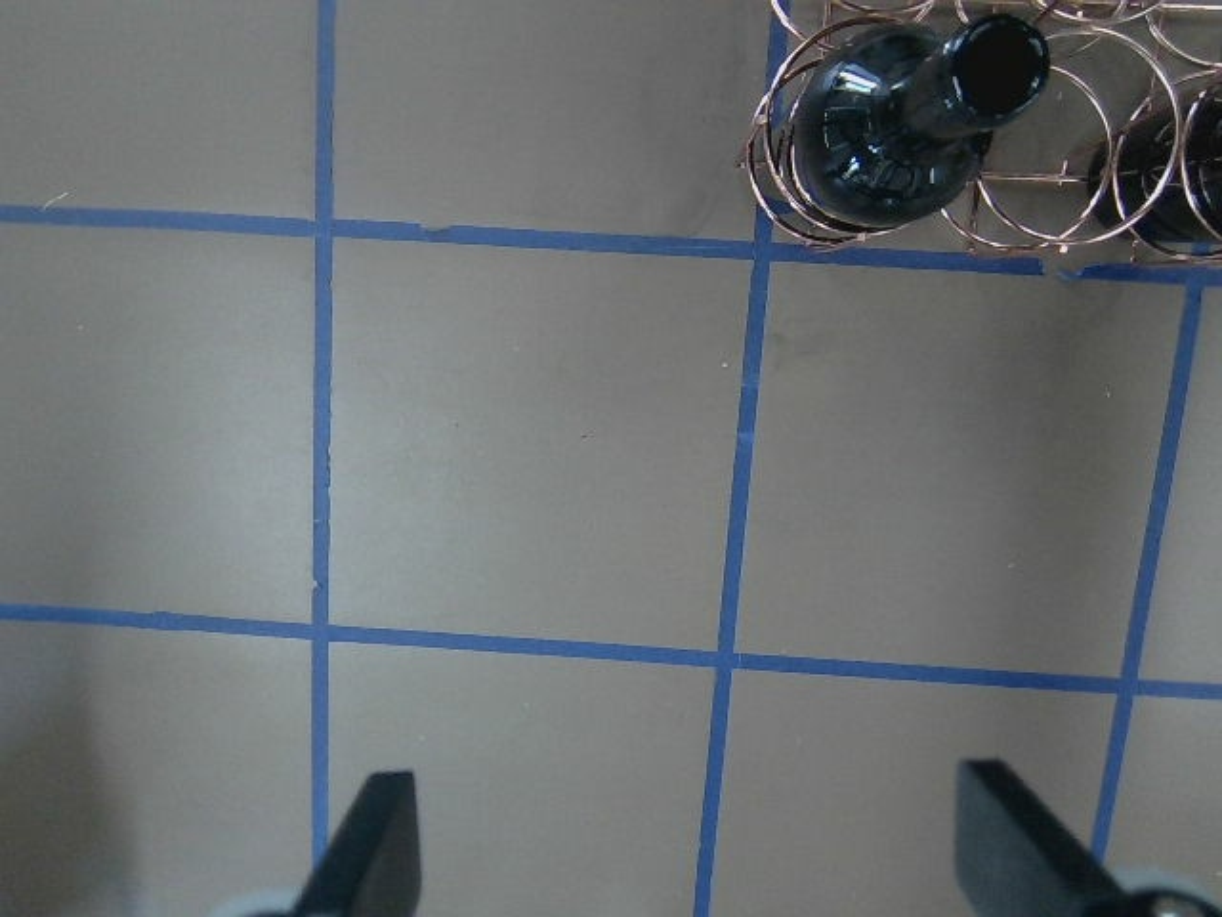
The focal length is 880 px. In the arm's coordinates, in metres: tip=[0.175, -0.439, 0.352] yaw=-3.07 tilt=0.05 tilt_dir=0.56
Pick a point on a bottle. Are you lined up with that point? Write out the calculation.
Bottle: at (898, 113)
Going straight down, the gripper lands at: (667, 486)
Offset right in the picture ≈ 0.072 m
Offset up in the picture ≈ 0.152 m
Picture right, in the arm's axes = (cos(yaw), sin(yaw)) = (cos(-3.07), sin(-3.07)) = (-0.997, -0.072)
Picture up, in the arm's axes = (-sin(yaw), cos(yaw)) = (0.072, -0.997)
Move = offset right × picture right + offset up × picture up = 0.072 × (-0.997, -0.072) + 0.152 × (0.072, -0.997) = (-0.061, -0.157) m
Target = tip + move = (0.175, -0.439) + (-0.061, -0.157) = (0.114, -0.596) m
Length of the move = √((-0.061)² + (-0.157)²) = 0.168 m
Lined up (within 0.02 m)? 0.168 ≥ 0.02, so no
